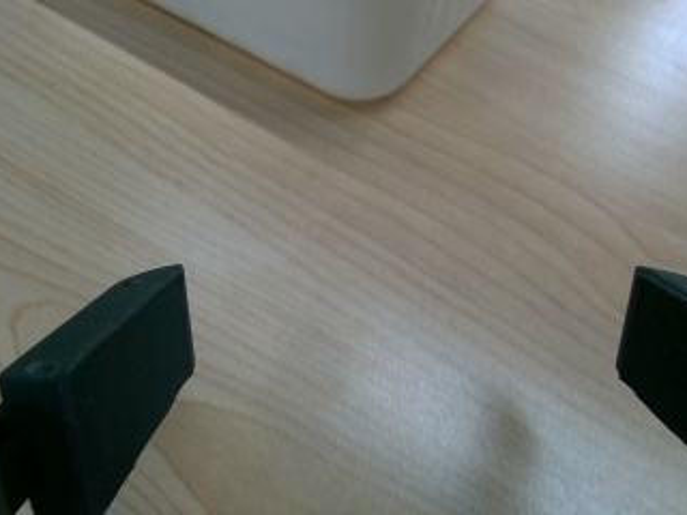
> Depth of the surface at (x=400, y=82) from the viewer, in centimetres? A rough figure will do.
about 17 cm
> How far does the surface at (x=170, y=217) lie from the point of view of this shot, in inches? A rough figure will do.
about 6 in
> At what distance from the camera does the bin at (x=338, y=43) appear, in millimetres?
about 145 mm
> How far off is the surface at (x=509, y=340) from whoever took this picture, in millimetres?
about 130 mm
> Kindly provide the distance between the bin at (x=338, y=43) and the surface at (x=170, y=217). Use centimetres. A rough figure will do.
about 8 cm
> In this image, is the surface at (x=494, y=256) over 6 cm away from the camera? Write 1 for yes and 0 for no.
1
